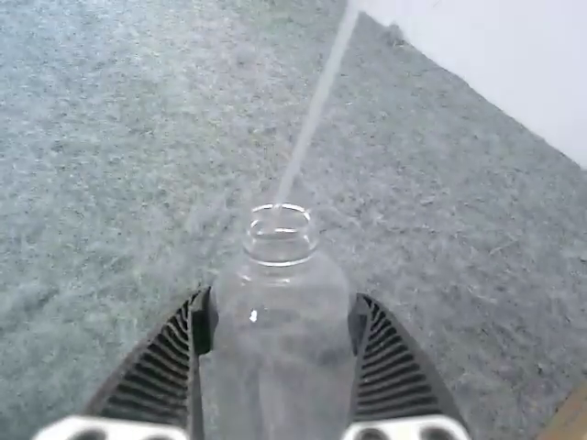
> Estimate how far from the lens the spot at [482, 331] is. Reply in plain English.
The spot at [482, 331] is at a depth of 25.3 cm.
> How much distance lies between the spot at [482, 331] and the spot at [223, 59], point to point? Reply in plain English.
The Euclidean distance from the spot at [482, 331] to the spot at [223, 59] measures 29.9 cm.
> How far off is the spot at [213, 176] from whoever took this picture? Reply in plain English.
The spot at [213, 176] is at a depth of 28.4 cm.
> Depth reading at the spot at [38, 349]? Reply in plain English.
The distance between the lens and the spot at [38, 349] is 19.9 cm.
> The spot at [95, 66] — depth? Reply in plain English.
The distance from the camera to the spot at [95, 66] is 32.7 cm.
